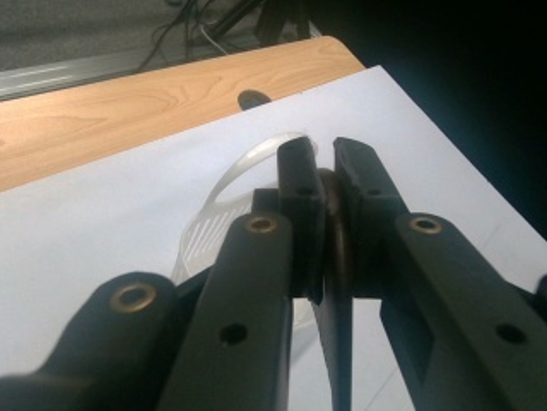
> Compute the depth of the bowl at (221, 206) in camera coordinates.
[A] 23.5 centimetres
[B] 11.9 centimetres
[A] 23.5 centimetres
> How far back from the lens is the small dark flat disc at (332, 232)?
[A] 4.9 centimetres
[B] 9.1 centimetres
[B] 9.1 centimetres
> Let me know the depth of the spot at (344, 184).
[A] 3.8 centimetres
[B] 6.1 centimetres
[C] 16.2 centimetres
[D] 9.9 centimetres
[D] 9.9 centimetres
